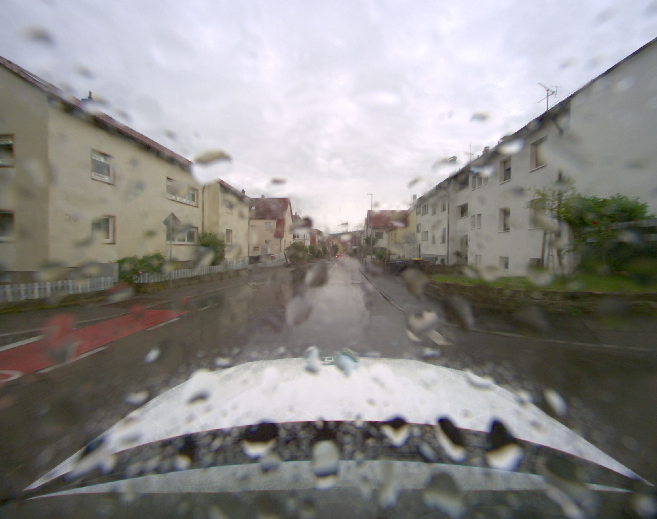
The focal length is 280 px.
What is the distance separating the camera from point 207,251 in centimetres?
2056

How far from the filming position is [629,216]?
31.7 ft

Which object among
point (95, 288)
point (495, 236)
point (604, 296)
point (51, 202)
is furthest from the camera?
point (495, 236)

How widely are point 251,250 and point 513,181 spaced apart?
78.6 feet

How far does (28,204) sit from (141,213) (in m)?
4.83

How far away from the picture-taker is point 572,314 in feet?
18.7

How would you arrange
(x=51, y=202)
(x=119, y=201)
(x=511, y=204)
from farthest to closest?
1. (x=511, y=204)
2. (x=119, y=201)
3. (x=51, y=202)

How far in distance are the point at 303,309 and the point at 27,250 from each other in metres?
11.3

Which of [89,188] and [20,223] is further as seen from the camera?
[89,188]

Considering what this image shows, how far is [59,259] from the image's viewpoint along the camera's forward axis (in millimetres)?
10913

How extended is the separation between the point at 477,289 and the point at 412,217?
34.8 meters

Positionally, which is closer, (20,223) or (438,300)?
(438,300)

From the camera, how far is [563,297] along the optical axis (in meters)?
5.88

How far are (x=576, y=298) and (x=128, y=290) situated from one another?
13343 millimetres

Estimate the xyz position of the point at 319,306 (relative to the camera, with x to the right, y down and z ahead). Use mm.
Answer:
(-267, 1342, 8248)

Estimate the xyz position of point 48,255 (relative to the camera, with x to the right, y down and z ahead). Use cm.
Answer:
(-1056, -15, 1054)

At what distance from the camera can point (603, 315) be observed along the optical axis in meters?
5.43

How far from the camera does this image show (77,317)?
20.9 ft

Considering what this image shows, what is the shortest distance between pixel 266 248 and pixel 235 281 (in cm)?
1858

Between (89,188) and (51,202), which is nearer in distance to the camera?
(51,202)

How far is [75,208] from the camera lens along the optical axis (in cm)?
1146

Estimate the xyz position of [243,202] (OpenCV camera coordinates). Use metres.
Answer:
(-8.39, -5.60, 27.44)

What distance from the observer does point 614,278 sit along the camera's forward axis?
789 centimetres
